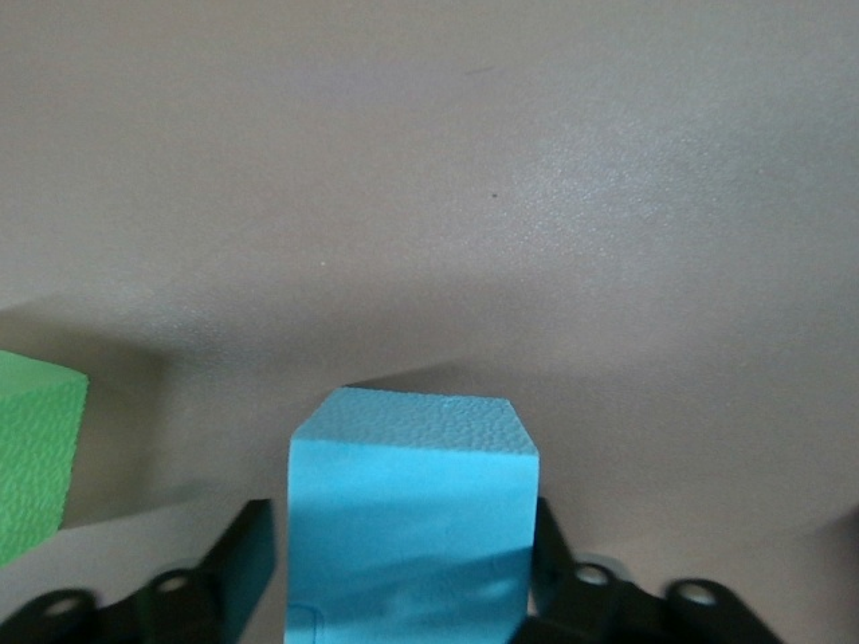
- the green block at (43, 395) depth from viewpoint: 17 centimetres
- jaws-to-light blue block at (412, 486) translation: Right 1 centimetre, up 3 centimetres, back 4 centimetres
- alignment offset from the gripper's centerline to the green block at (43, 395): Left 12 centimetres, up 4 centimetres
